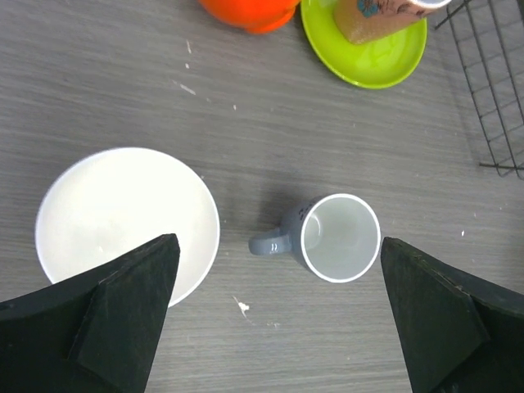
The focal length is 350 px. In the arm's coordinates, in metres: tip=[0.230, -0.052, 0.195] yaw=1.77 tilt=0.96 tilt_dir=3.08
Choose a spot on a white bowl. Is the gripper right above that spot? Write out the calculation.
White bowl: at (129, 196)
Where the gripper would land: (223, 228)
Gap right in the picture: about -0.067 m
Gap up in the picture: about 0.025 m
Picture right, in the arm's axes = (cos(yaw), sin(yaw)) = (cos(1.77), sin(1.77)) = (-0.198, 0.980)
Picture up, in the arm's axes = (-sin(yaw), cos(yaw)) = (-0.980, -0.198)
Move = gap right * picture right + gap up * picture up = -0.067 * (-0.198, 0.980) + 0.025 * (-0.980, -0.198) = (-0.011, -0.071) m
Target = tip + move = (0.230, -0.052) + (-0.011, -0.071) = (0.219, -0.123) m
Distance to move = sqrt((-0.011)^2 + (-0.071)^2) = 0.072 m
Lined up (within 0.02 m)? 0.072 >= 0.02, so no
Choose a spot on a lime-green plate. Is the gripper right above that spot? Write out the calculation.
Lime-green plate: at (372, 65)
Where the gripper would land: (223, 228)
Gap right in the picture: about 0.169 m
Gap up in the picture: about 0.171 m
Picture right, in the arm's axes = (cos(yaw), sin(yaw)) = (cos(1.77), sin(1.77)) = (-0.198, 0.980)
Picture up, in the arm's axes = (-sin(yaw), cos(yaw)) = (-0.980, -0.198)
Move = gap right * picture right + gap up * picture up = 0.169 * (-0.198, 0.980) + 0.171 * (-0.980, -0.198) = (-0.201, 0.132) m
Target = tip + move = (0.230, -0.052) + (-0.201, 0.132) = (0.029, 0.080) m
Distance to move = sqrt((-0.201)^2 + 0.132^2) = 0.240 m
Lined up (within 0.02 m)? 0.240 >= 0.02, so no
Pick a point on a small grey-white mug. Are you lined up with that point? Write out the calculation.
Small grey-white mug: at (329, 232)
Where the gripper would land: (223, 228)
Gap right in the picture: about 0.107 m
Gap up in the picture: about -0.007 m
Picture right, in the arm's axes = (cos(yaw), sin(yaw)) = (cos(1.77), sin(1.77)) = (-0.198, 0.980)
Picture up, in the arm's axes = (-sin(yaw), cos(yaw)) = (-0.980, -0.198)
Move = gap right * picture right + gap up * picture up = 0.107 * (-0.198, 0.980) + (-0.007) * (-0.980, -0.198) = (-0.014, 0.106) m
Target = tip + move = (0.230, -0.052) + (-0.014, 0.106) = (0.216, 0.054) m
Distance to move = sqrt((-0.014)^2 + 0.106^2) = 0.107 m
Lined up (within 0.02 m)? 0.107 >= 0.02, so no
